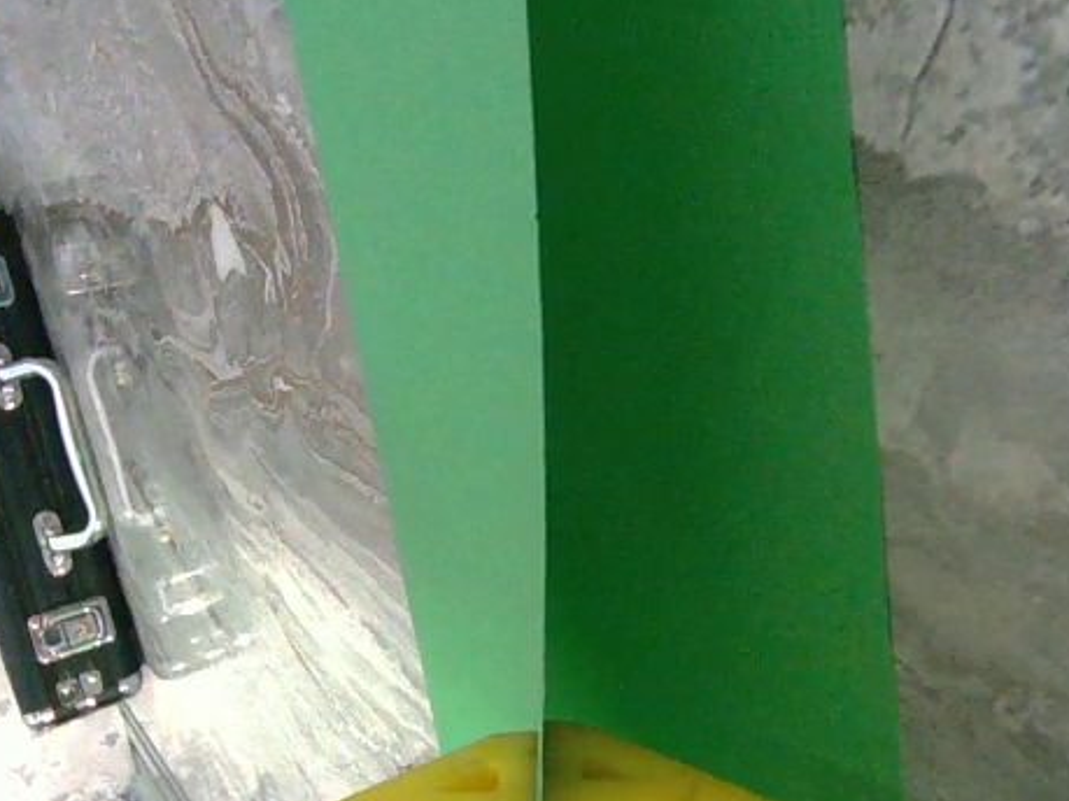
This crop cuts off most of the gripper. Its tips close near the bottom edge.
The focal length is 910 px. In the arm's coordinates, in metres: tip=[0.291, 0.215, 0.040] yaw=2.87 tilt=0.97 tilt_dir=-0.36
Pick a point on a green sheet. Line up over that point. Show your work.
Green sheet: at (704, 539)
Going straight down, the gripper lands at: (675, 705)
Gap right in the image ≈ 0.001 m
Gap up in the image ≈ 0.021 m
Image right, in the arm's axes = (cos(yaw), sin(yaw)) = (cos(2.87), sin(2.87)) = (-0.963, 0.268)
Image up, in the arm's axes = (-sin(yaw), cos(yaw)) = (-0.268, -0.963)
Move = gap right × image right + gap up × image up = 0.001 × (-0.963, 0.268) + 0.021 × (-0.268, -0.963) = (-0.007, -0.020) m
Target = tip + move = (0.291, 0.215) + (-0.007, -0.020) = (0.284, 0.195) m
Distance to move = √((-0.007)² + (-0.020)²) = 0.021 m
Already lined up (within 0.02 m)? 0.021 ≥ 0.02, so no
